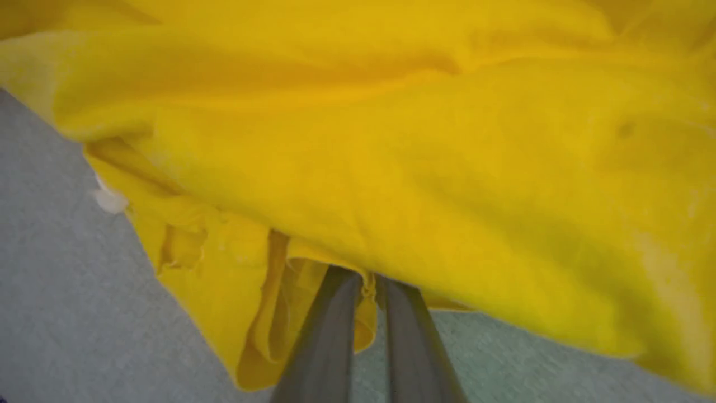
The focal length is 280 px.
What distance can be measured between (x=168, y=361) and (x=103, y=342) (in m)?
0.03

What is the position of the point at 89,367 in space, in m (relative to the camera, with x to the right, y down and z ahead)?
(-0.105, 0.065, 0.101)

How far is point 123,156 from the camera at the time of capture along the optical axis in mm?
97

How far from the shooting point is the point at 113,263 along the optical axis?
101mm

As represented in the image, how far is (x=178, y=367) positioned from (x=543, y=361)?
0.12 meters

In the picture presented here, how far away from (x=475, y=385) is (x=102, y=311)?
0.452ft

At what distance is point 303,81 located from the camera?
91 mm

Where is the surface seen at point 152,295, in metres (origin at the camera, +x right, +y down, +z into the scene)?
(-0.076, 0.035, 0.099)

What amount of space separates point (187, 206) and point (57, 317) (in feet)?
0.25

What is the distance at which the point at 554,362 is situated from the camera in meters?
0.09

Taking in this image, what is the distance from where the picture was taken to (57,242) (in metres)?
0.10

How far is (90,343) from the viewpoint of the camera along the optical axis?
102mm

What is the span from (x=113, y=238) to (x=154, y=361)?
4.8cm

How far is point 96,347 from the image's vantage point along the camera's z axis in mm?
101

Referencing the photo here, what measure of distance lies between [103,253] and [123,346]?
36mm

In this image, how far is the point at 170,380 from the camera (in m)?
0.10

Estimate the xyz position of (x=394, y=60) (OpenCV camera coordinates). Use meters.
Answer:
(0.012, -0.045, 0.089)

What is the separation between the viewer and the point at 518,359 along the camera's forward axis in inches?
3.45
